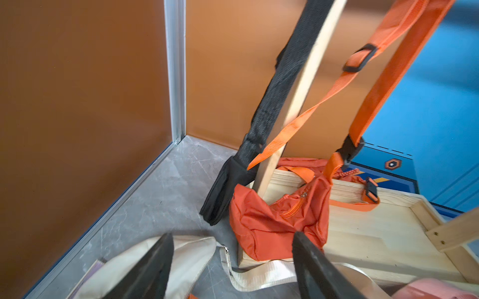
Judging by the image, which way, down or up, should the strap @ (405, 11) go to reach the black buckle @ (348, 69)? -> down
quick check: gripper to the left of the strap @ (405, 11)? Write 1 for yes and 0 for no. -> 1
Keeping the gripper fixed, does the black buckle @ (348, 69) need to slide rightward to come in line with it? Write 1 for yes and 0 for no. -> 0
